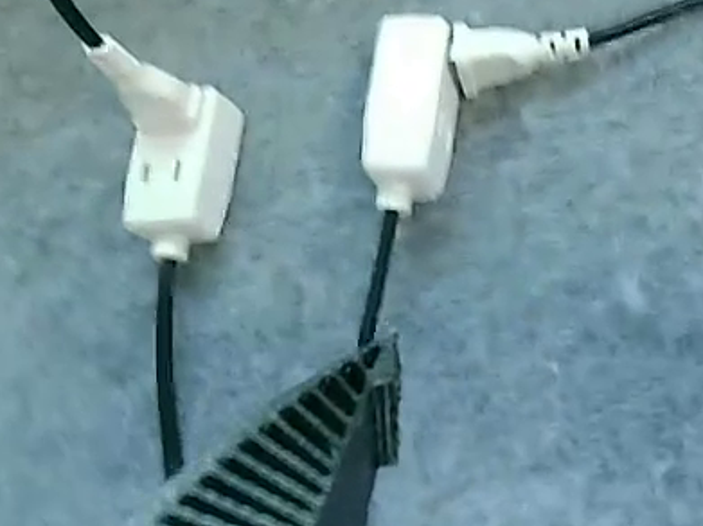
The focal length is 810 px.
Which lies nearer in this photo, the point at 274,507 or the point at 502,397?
the point at 274,507

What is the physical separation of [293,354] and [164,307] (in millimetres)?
45

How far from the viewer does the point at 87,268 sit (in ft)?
0.938

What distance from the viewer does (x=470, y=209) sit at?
0.235m

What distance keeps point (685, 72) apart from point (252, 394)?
155 mm

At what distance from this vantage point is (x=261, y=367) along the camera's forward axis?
24.6 cm

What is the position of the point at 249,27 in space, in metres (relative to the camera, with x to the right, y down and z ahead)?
(-0.036, -0.084, 0.292)

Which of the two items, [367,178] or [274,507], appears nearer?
[274,507]

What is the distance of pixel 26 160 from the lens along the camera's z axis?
0.314 meters

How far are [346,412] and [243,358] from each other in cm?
13.7

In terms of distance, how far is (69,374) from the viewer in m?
0.275

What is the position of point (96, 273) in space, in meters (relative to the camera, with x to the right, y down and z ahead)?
(-0.085, 0.003, 0.284)

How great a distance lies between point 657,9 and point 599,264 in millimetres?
78

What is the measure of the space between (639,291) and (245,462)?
139 millimetres

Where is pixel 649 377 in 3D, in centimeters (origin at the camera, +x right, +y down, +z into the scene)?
(7.5, 2.9, 20.0)

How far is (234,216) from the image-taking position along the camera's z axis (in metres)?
0.268

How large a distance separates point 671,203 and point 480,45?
69 millimetres

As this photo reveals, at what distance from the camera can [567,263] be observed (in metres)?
0.218

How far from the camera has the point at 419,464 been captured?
0.218 metres

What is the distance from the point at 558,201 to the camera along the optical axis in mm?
224
